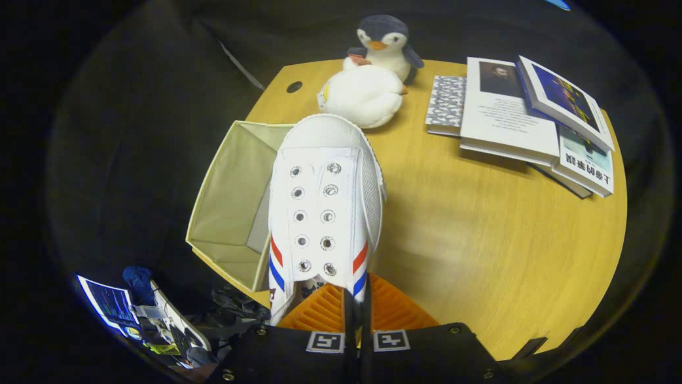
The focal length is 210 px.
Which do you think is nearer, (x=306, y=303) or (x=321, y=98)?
(x=306, y=303)

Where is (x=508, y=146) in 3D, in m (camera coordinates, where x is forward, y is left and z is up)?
(0.242, -0.248, 0.078)

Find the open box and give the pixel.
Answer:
[231,208]

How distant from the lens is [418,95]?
17.31 inches

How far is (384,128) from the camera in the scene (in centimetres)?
44.5

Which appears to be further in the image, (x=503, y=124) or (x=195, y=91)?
(x=195, y=91)

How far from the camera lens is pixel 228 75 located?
78.9 cm

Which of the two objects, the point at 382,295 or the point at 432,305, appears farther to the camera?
the point at 432,305

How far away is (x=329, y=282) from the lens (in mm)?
119

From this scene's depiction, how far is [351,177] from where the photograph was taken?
0.409 ft

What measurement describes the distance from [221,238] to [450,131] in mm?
532

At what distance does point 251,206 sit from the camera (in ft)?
1.548

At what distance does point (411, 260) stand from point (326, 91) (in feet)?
1.380

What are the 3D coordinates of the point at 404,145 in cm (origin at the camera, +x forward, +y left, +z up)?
(41.4, -12.7, 10.8)

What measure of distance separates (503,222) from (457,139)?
0.672 feet

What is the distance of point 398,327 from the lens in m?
0.074

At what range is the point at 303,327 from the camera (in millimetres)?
79

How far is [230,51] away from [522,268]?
1.324 m
